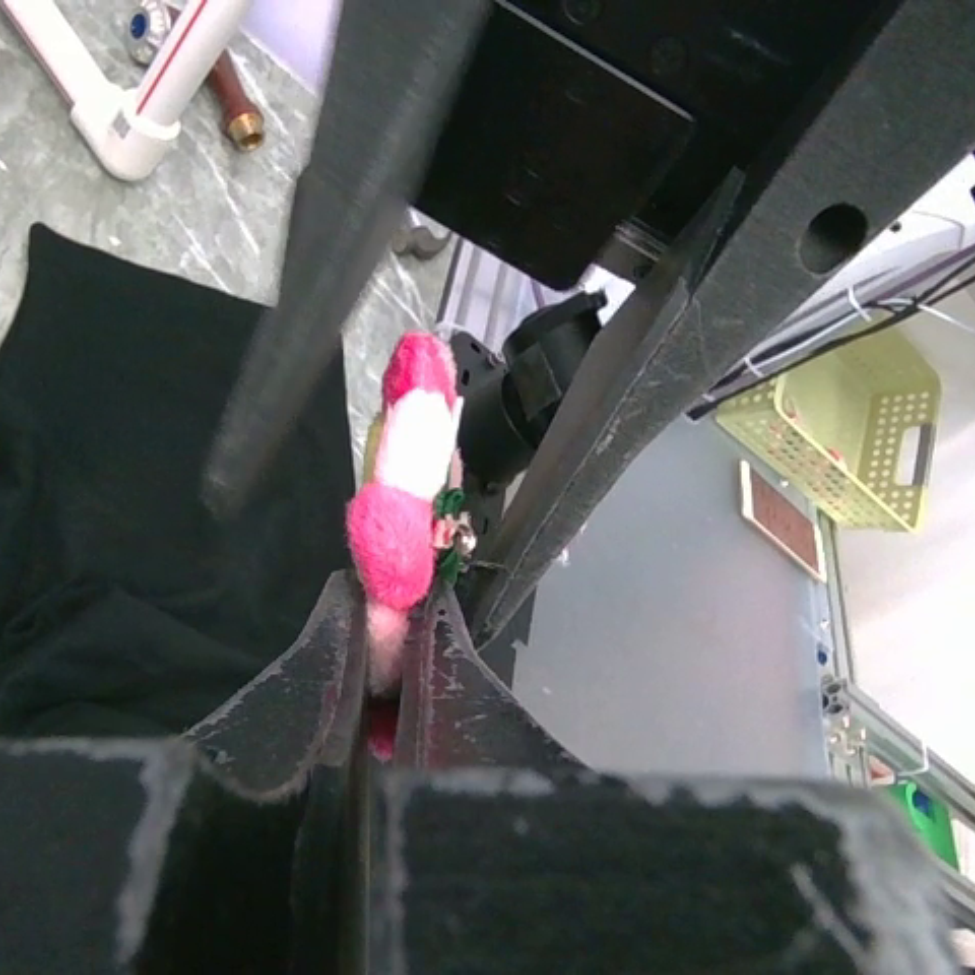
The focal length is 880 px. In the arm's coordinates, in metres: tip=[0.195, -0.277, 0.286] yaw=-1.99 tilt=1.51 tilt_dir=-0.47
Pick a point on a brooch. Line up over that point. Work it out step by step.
Brooch: pixel (405, 488)
Where the gripper would land: (402, 595)
Gap right in the image ~ -0.020 m
Gap up in the image ~ 0.000 m
Image right, in the arm's axes = (cos(yaw), sin(yaw)) = (cos(-1.99), sin(-1.99)) = (-0.407, -0.913)
Image up, in the arm's axes = (-sin(yaw), cos(yaw)) = (0.913, -0.407)
Move = gap right * image right + gap up * image up = -0.020 * (-0.407, -0.913) + 0.000 * (0.913, -0.407) = (0.008, 0.018) m
New position = tip + move = (0.195, -0.277) + (0.008, 0.018) = (0.203, -0.259) m
Distance to move = sqrt(0.008**2 + 0.018**2) = 0.01970 m
Lined up before moving (within 0.02 m)? 0.01970 < 0.02, so yes
